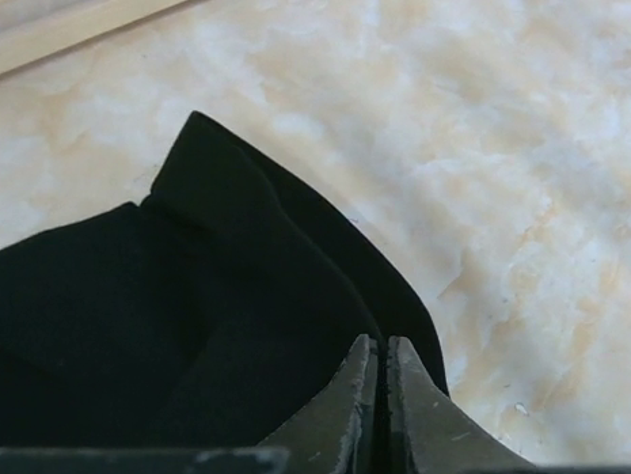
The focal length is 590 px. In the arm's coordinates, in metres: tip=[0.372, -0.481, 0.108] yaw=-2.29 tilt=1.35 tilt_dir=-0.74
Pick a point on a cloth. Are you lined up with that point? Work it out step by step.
Cloth: pixel (151, 330)
Where the gripper would land, going straight down: (364, 430)
Error right in the picture: about -0.078 m
Error up in the picture: about 0.027 m
Picture right, in the arm's axes = (cos(yaw), sin(yaw)) = (cos(-2.29), sin(-2.29)) = (-0.659, -0.752)
Picture up, in the arm's axes = (-sin(yaw), cos(yaw)) = (0.752, -0.659)
Move = error right * picture right + error up * picture up = -0.078 * (-0.659, -0.752) + 0.027 * (0.752, -0.659) = (0.072, 0.041) m
New position = tip + move = (0.372, -0.481) + (0.072, 0.041) = (0.444, -0.440) m
Length of the move = sqrt(0.072^2 + 0.041^2) = 0.083 m
Lined up (within 0.02 m)? 0.083 >= 0.02, so no
